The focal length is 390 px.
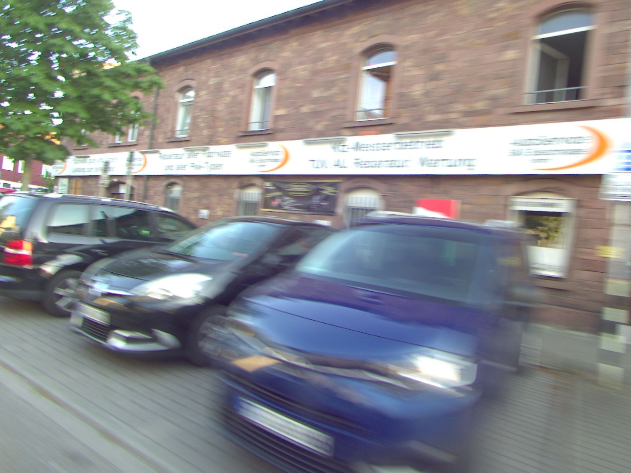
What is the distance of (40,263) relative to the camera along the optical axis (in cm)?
522

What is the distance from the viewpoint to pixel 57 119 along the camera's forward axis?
1042cm

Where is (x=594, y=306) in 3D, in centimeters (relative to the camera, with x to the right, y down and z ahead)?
(536, 130, 708)

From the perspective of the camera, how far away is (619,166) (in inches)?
186

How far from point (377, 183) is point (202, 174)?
23.9ft

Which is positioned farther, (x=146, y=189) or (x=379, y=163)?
(x=146, y=189)

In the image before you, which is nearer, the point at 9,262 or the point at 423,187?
the point at 9,262

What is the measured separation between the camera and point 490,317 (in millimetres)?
2491

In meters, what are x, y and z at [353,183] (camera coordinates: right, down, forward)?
(1.07, -1.40, 10.67)

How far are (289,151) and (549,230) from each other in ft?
58.7

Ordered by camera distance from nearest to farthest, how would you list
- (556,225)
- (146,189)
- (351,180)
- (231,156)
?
(351,180), (231,156), (146,189), (556,225)

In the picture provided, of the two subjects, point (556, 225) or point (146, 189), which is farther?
point (556, 225)

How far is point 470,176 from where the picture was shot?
8728 millimetres

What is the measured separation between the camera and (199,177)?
15.0 metres

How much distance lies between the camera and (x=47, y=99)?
30.0ft

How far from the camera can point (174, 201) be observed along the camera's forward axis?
53.7 ft

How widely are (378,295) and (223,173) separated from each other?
1208 cm

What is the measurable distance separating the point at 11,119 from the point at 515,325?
1004cm

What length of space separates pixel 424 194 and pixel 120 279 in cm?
728

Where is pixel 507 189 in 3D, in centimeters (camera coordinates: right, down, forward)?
(416, -100, 820)

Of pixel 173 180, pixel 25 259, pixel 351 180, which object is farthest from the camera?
pixel 173 180

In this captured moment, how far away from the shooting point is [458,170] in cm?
871

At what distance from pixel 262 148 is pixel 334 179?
3.03 meters
